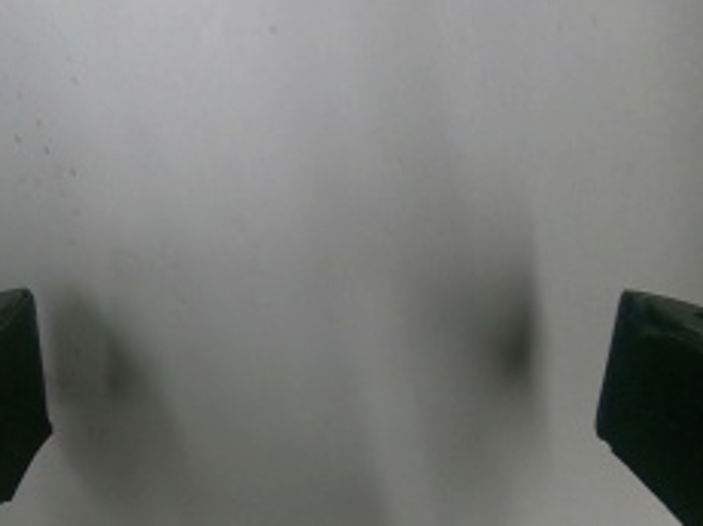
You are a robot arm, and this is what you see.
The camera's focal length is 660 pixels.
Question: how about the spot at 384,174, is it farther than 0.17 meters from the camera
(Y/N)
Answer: N.

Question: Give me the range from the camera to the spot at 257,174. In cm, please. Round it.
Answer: 10 centimeters.

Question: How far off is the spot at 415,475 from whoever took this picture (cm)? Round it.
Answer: 12 centimeters.

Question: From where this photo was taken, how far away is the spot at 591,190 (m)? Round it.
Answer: 0.11 meters.

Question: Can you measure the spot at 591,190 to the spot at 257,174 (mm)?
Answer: 54 millimeters.

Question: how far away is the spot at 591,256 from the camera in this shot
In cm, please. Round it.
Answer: 12 centimeters.

